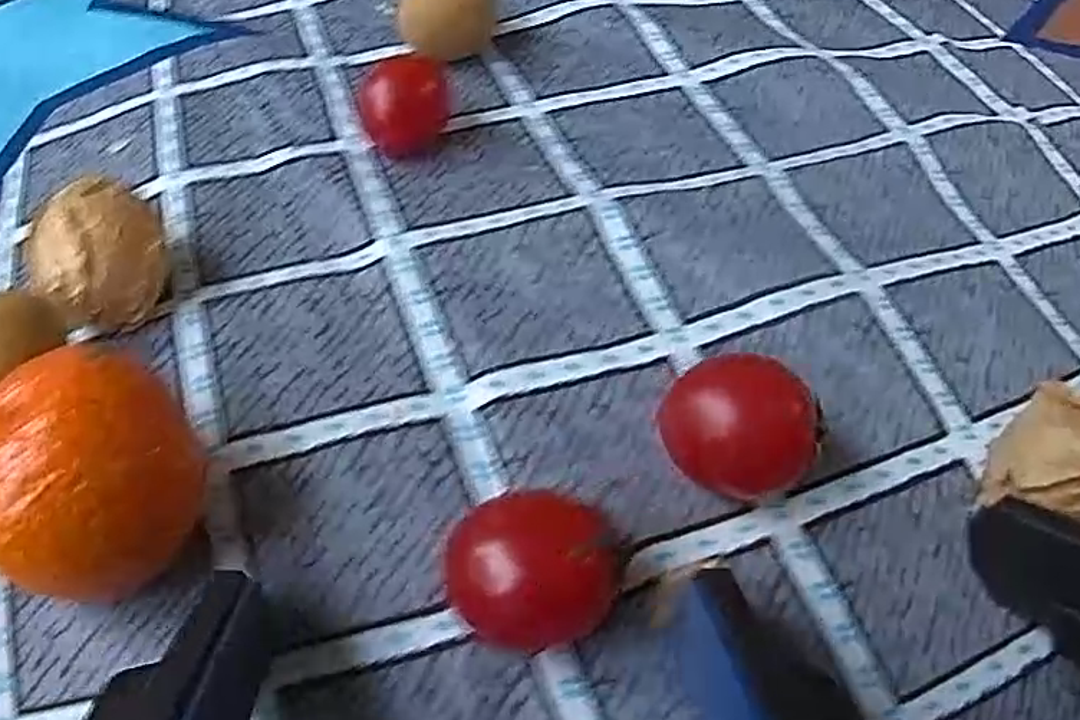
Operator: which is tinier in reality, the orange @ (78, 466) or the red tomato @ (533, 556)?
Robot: the red tomato
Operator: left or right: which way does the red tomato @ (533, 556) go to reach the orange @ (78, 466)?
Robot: left
